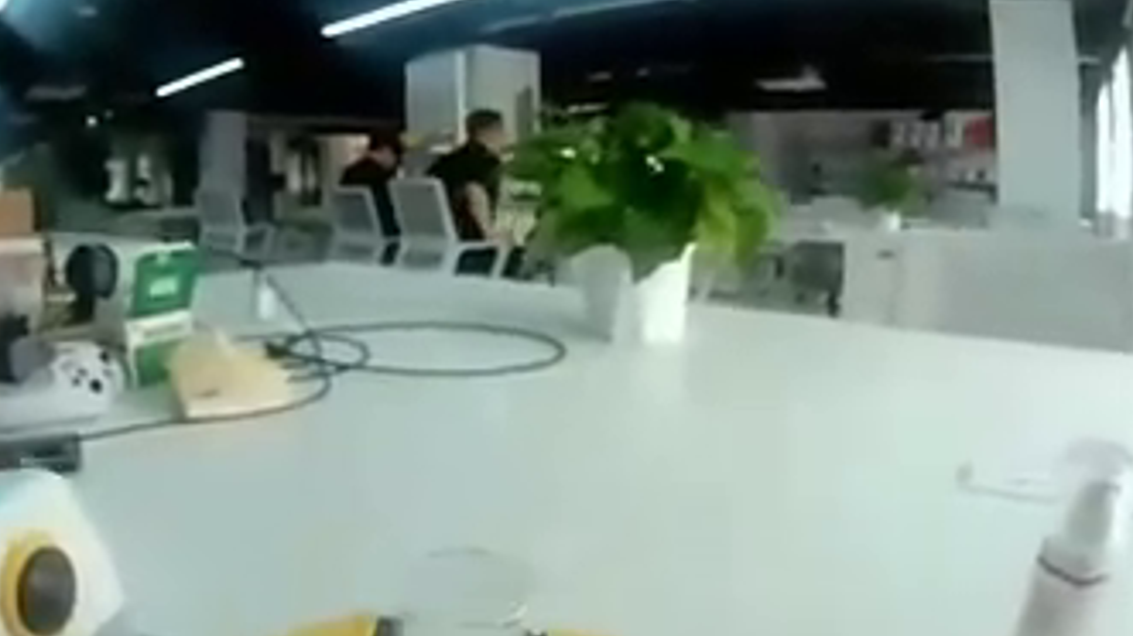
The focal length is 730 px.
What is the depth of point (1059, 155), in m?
3.479
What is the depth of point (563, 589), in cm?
36.1
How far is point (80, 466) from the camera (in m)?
0.486
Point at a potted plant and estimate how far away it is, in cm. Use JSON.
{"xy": [645, 189], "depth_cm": 83.7}
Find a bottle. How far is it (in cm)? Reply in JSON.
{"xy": [1069, 576], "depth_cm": 17.3}
